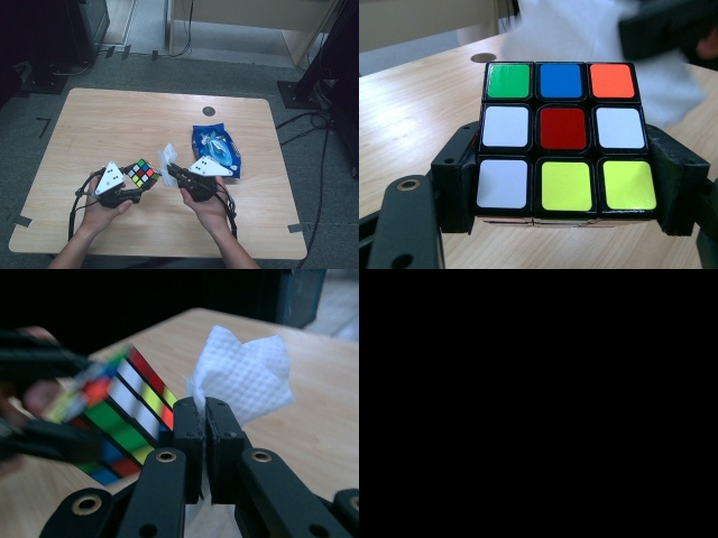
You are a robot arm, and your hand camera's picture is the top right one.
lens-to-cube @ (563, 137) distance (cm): 8.3
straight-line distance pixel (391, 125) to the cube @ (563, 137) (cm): 28.8
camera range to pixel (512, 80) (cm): 9.1
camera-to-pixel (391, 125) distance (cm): 29.7
